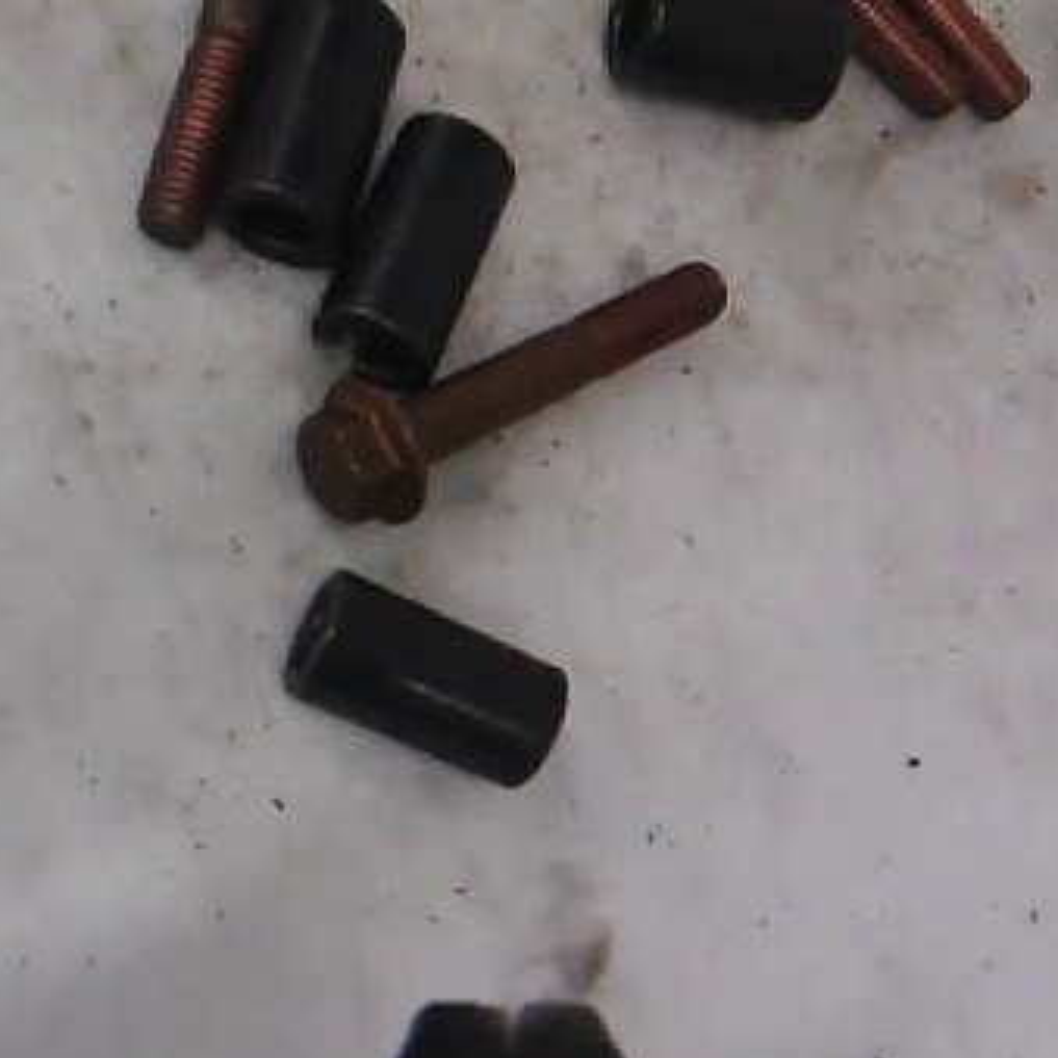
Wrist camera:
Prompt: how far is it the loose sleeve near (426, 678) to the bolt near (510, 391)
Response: approx 4.5 centimetres

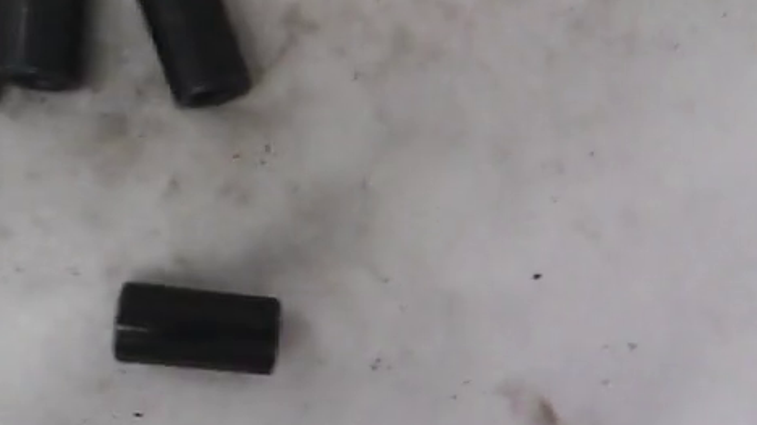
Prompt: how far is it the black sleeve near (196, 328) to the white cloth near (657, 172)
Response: approx 13.3 centimetres

